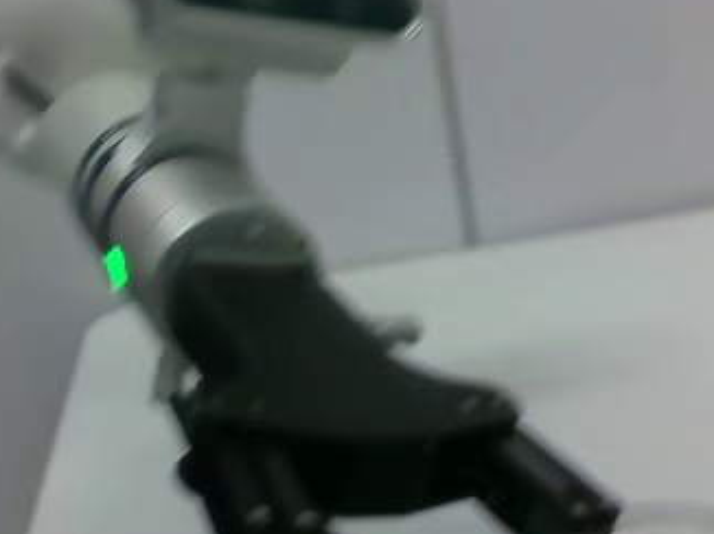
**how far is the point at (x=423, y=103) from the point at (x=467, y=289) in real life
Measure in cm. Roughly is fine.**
13 cm

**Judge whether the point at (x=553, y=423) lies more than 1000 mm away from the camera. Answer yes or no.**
No

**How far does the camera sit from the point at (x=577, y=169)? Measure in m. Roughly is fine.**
0.81 m

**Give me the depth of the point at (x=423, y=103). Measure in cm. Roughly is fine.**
79 cm

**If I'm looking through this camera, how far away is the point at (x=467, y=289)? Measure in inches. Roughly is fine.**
28 in

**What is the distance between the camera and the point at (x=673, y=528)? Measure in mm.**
493 mm

